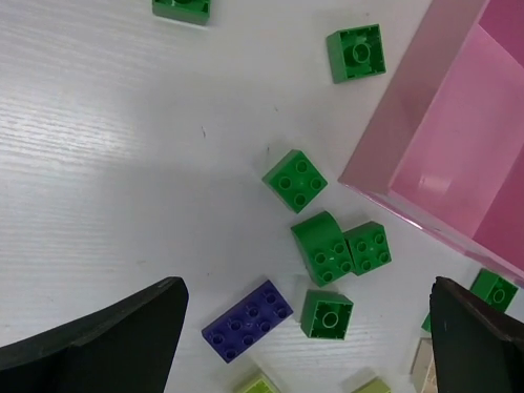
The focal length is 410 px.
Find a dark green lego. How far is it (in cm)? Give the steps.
Location: (179, 3)
Opposite edges: (152, 6), (210, 6)
Span in pixels = 210 − 152 = 58 px
Physical span ≈ 3.2 cm
Depth = focal length × physical span / span in pixels = 410 × 3.2 / 58 = 22.6 cm
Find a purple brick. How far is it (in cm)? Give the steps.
Location: (251, 318)
Opposite edges: (213, 348), (281, 296)
Span in pixels = √((281 − 213)² + (348 − 296)²) = 86 px
Physical span ≈ 6.1 cm
Depth = focal length × physical span / span in pixels = 410 × 6.1 / 86 = 29.1 cm
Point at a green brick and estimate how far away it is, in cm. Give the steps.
Location: (295, 181)
Opposite edges: (279, 163), (314, 198)
Span in pixels = √((314 − 279)² + (198 − 163)²) = 49 px
Physical span ≈ 3.4 cm
Depth = focal length × physical span / span in pixels = 410 × 3.4 / 49 = 28.4 cm
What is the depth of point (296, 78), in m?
0.28
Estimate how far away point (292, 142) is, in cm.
29.4
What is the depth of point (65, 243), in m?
0.26
